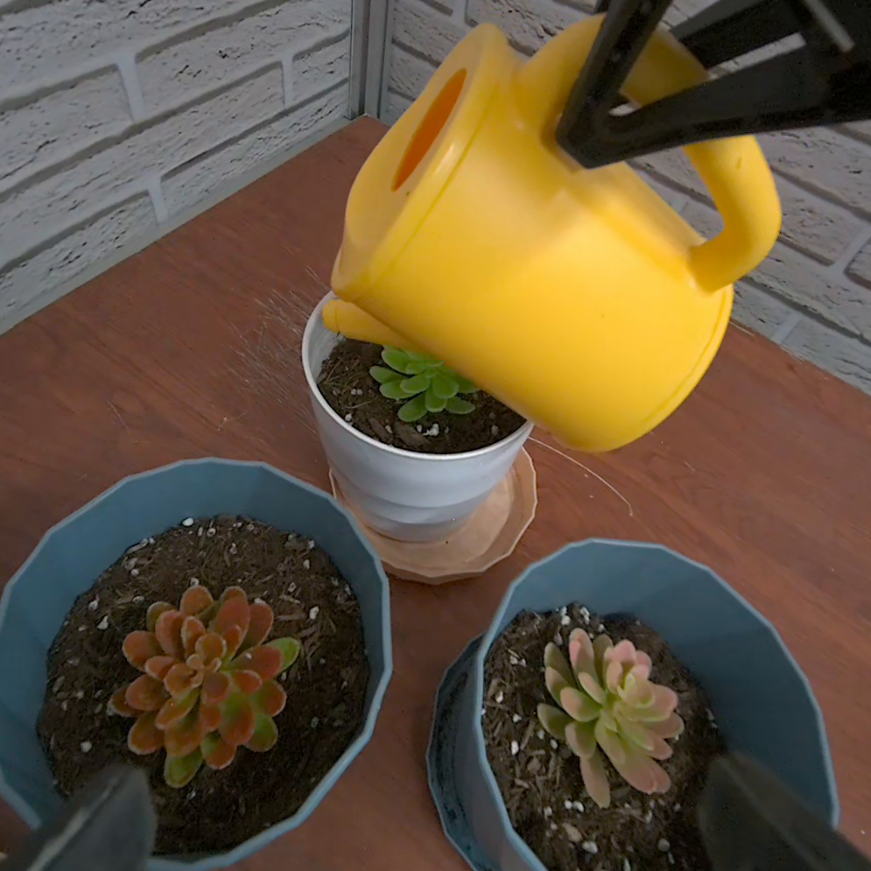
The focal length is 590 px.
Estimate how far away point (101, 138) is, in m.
0.460
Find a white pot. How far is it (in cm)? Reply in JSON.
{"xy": [413, 493], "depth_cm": 30.8}
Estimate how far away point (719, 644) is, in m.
0.265
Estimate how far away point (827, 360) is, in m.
0.593
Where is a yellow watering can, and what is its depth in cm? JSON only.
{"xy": [518, 263], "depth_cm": 18.5}
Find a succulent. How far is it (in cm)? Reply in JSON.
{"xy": [203, 701], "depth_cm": 21.9}
